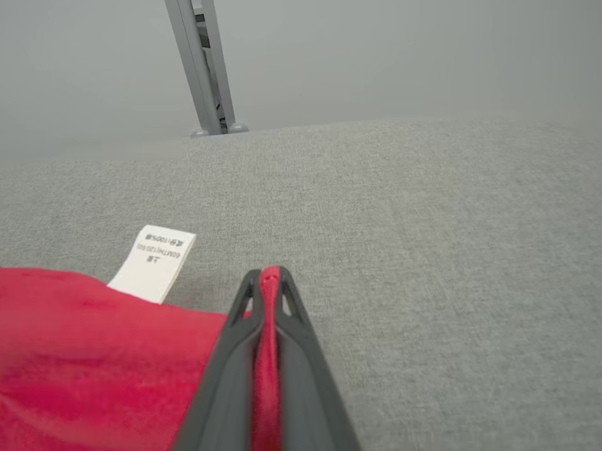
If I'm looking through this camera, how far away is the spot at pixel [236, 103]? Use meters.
Its depth is about 0.524 meters.
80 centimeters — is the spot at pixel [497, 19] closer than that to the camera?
Yes
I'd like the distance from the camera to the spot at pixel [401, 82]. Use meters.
Approximately 0.522 meters.
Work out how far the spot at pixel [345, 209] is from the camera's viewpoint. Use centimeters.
The spot at pixel [345, 209] sits about 20.3 centimeters away.
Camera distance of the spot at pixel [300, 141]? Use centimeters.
Around 27.4 centimeters.
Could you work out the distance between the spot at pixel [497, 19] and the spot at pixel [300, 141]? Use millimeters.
Somewhere around 410 millimeters.
